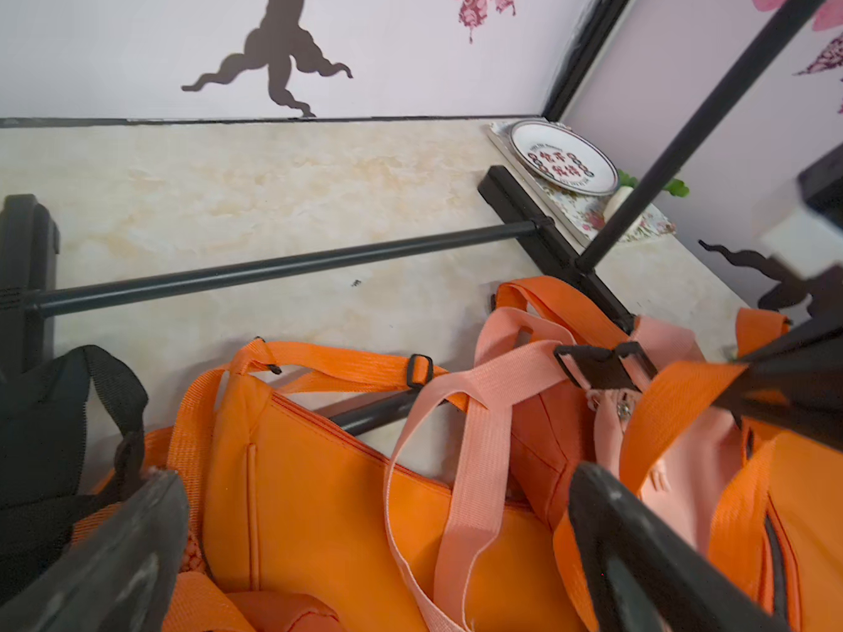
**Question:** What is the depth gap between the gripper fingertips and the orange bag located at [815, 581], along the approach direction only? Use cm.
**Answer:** Around 9.6 centimeters.

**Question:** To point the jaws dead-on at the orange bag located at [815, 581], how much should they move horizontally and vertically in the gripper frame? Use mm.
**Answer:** 294 millimeters right; 218 millimeters down.

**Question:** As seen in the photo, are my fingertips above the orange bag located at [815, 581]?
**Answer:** Yes.

